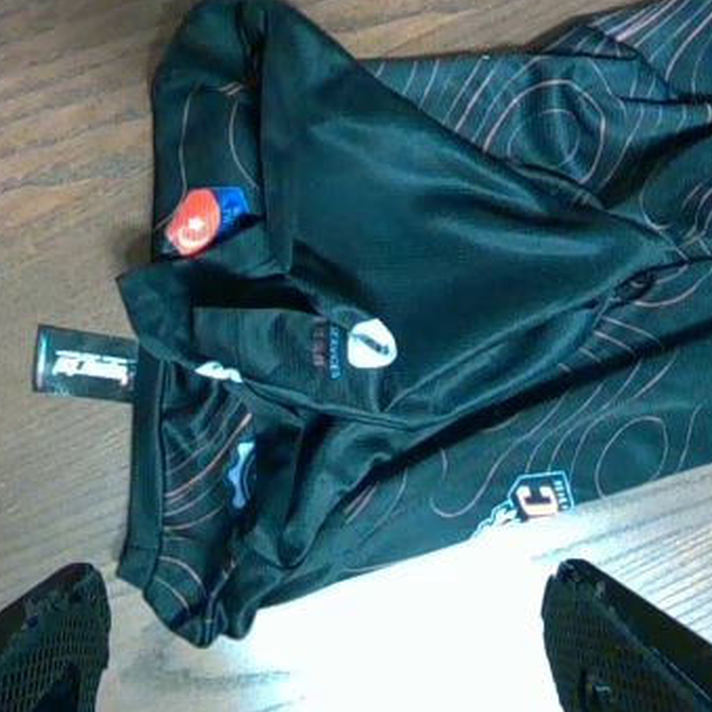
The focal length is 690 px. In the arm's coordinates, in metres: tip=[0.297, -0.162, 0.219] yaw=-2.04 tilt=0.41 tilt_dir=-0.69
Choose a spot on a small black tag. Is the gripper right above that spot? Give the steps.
Small black tag: at (82, 362)
Spot straight below the gripper: (281, 404)
Gap right in the picture ≈ -0.091 m
Gap up in the picture ≈ 0.016 m
Picture right, in the arm's axes = (cos(yaw), sin(yaw)) = (cos(-2.04), sin(-2.04)) = (-0.452, -0.892)
Picture up, in the arm's axes = (-sin(yaw), cos(yaw)) = (0.892, -0.452)
Move = gap right * picture right + gap up * picture up = -0.091 * (-0.452, -0.892) + 0.016 * (0.892, -0.452) = (0.055, 0.074) m
New position = tip + move = (0.297, -0.162) + (0.055, 0.074) = (0.352, -0.088) m
Length of the move = sqrt(0.055^2 + 0.074^2) = 0.092 m
Lined up (within 0.02 m)? 0.092 >= 0.02, so no
